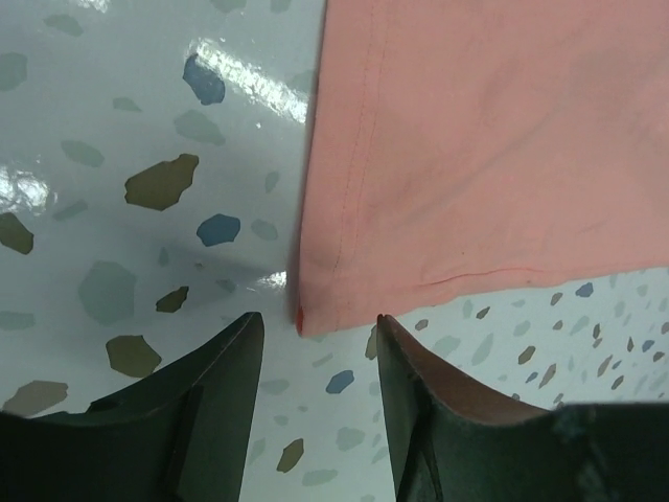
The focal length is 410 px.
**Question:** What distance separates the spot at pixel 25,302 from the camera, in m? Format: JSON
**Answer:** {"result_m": 0.13}

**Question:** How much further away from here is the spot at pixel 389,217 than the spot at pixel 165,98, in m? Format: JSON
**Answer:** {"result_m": 0.05}

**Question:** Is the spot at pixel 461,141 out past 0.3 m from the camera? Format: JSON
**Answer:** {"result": false}

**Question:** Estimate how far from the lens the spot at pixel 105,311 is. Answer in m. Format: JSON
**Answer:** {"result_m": 0.14}

